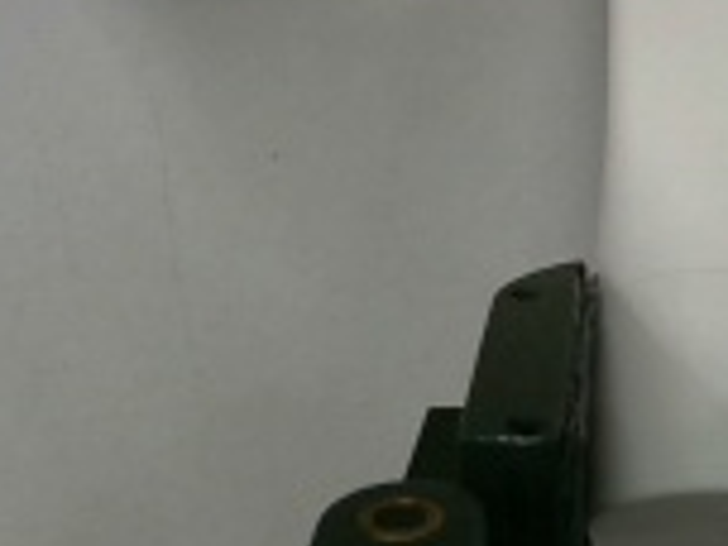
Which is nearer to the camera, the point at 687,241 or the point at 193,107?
the point at 687,241

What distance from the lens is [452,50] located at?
0.489 feet

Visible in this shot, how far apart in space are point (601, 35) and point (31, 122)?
0.084 meters

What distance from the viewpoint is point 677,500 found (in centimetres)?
7.5

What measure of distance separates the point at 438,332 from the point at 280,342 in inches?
0.82

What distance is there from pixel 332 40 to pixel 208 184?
0.027 metres

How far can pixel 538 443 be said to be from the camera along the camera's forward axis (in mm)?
68

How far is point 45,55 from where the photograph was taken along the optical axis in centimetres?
17.1

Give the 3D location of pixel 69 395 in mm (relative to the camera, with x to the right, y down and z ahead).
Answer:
(-36, 16, 146)

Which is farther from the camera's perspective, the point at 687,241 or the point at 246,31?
the point at 246,31

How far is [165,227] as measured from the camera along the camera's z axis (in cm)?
15.2

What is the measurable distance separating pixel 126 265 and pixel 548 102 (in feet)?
0.200

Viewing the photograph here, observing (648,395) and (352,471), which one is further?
(352,471)

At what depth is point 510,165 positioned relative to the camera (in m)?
0.139

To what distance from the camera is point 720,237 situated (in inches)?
3.26

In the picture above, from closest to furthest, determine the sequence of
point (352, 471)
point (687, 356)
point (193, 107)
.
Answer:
point (687, 356) → point (352, 471) → point (193, 107)

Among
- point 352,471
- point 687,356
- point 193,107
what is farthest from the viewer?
point 193,107

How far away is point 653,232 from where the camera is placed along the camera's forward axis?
0.085 meters

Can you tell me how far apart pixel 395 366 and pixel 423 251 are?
0.052 ft

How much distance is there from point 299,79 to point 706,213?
0.273 feet

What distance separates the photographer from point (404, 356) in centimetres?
13.3

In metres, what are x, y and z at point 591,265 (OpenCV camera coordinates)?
(0.029, -0.001, 0.129)

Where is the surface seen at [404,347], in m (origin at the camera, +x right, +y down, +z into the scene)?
(0.005, 0.009, 0.133)
